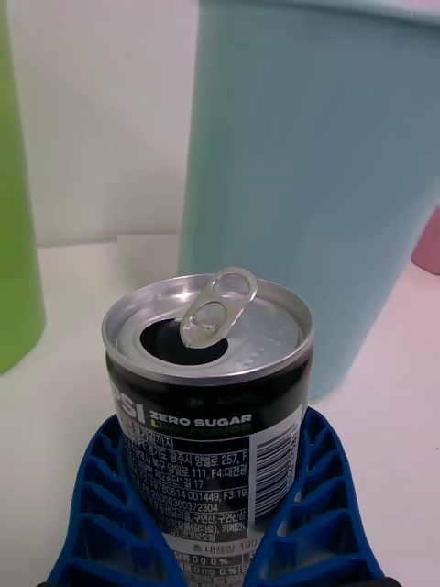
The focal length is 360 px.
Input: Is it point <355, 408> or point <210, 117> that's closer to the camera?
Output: Point <210, 117>.
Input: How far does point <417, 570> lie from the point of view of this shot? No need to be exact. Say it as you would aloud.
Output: Eighteen centimetres.
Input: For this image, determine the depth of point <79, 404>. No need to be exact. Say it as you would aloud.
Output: Twenty-four centimetres.
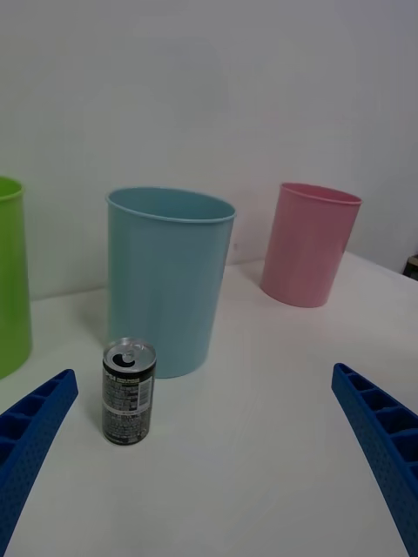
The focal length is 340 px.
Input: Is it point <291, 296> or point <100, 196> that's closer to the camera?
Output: Point <100, 196>.
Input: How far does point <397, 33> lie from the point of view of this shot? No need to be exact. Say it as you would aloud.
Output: Eighty-three centimetres.
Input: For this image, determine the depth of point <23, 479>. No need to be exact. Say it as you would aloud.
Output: Ten centimetres.
